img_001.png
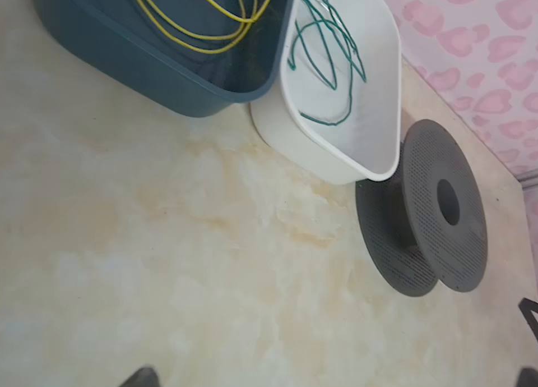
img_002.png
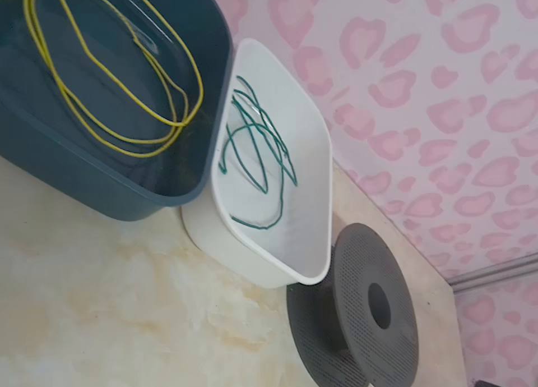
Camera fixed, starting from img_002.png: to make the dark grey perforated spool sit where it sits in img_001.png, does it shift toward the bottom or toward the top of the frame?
toward the top
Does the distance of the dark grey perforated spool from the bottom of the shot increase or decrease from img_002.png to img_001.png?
increase
